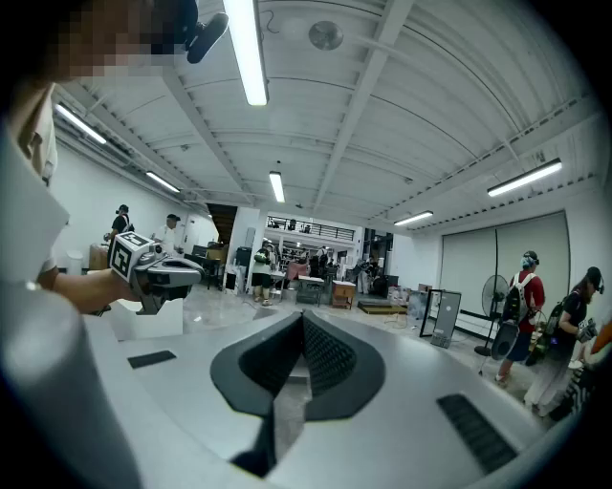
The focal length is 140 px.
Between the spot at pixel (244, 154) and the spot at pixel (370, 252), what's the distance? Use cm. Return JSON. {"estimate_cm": 520.2}
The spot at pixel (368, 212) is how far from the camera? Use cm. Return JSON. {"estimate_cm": 390.0}
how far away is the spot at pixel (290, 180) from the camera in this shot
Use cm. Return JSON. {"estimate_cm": 291.0}
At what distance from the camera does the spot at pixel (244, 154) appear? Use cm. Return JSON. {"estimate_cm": 213.6}
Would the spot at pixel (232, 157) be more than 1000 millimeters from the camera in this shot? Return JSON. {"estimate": true}
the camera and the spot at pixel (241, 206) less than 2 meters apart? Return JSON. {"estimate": false}
